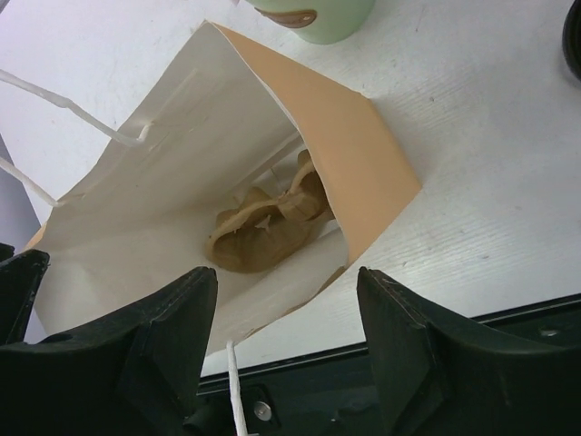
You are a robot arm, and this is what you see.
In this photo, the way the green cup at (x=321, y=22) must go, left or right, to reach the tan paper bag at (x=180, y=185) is left.
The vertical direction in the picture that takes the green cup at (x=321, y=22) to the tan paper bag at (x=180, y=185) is down.
